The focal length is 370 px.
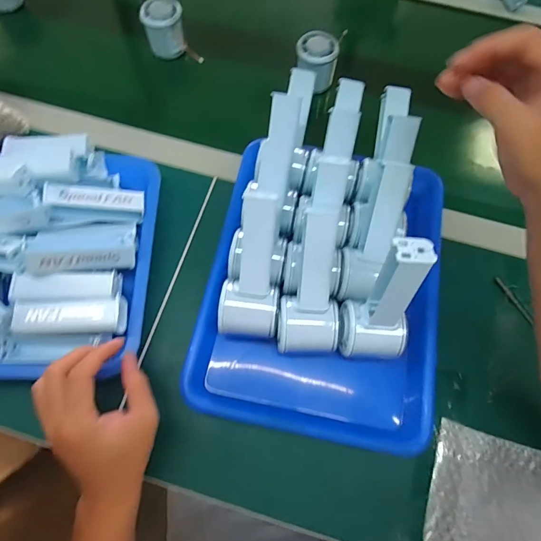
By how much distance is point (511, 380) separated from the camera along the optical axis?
0.407 metres

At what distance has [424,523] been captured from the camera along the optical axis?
355 millimetres

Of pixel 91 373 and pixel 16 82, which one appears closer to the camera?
pixel 91 373

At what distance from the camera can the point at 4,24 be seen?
63.5 centimetres

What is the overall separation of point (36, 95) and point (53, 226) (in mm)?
455

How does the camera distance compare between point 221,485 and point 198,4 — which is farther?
point 198,4

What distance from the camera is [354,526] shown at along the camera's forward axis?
0.412 m

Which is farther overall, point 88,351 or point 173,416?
point 173,416

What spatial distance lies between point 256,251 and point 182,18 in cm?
41.4

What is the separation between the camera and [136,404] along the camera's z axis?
1.071ft

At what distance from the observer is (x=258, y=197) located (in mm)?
339

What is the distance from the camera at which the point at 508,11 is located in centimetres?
68.4

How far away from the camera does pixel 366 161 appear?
0.436 metres

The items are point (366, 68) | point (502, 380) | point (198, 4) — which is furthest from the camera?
point (366, 68)

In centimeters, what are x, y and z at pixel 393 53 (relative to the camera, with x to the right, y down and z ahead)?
(29.2, -51.4, 88.5)

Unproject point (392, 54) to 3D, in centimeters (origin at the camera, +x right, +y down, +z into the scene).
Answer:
(29.0, -51.3, 88.9)

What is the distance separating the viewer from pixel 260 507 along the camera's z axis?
1.392ft

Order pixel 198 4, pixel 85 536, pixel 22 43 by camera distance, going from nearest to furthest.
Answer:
pixel 85 536
pixel 198 4
pixel 22 43

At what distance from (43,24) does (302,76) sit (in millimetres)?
536

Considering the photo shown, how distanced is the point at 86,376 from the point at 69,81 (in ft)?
2.211

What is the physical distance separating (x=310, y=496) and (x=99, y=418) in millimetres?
262

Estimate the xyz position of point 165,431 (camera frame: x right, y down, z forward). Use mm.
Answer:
(-118, 180, 417)

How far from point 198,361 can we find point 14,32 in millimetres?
681
